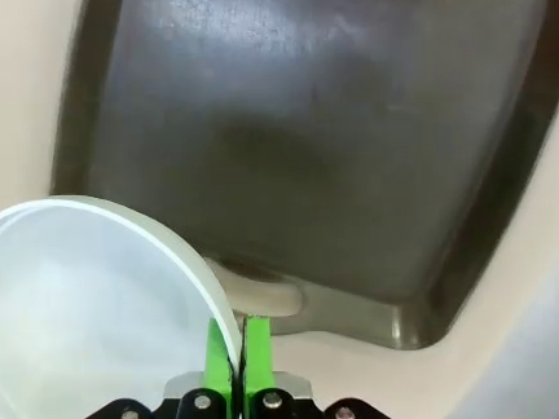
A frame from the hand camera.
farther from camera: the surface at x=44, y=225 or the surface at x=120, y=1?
the surface at x=120, y=1
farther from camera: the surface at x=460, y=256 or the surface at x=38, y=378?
the surface at x=460, y=256
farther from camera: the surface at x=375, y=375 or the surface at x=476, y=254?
the surface at x=375, y=375
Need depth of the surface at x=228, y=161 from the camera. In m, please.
0.296 metres
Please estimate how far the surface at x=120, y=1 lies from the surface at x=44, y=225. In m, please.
0.165 metres
